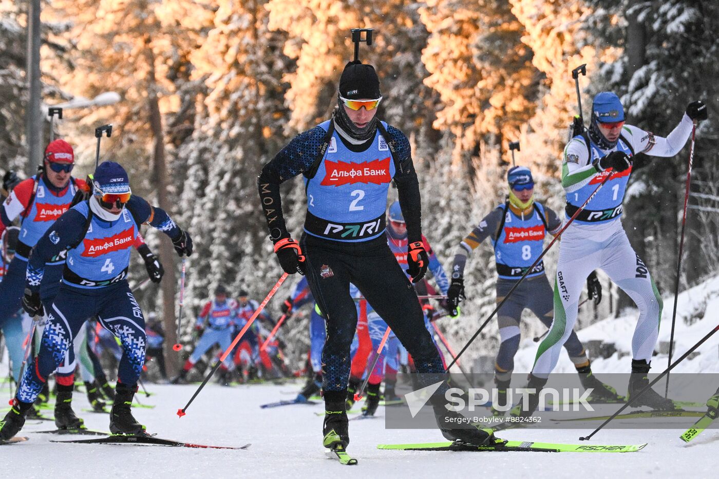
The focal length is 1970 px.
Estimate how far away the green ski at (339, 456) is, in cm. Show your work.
Edge pixels: (326, 448), (357, 463)
Physical size ≈ 18.8 cm
Size in the image = sqrt((357 - 326)^2 + (463 - 448)^2) = 34 px
Depth = focal length * physical size / size in the image = 1970 * 18.8 / 34 = 1089.3 cm
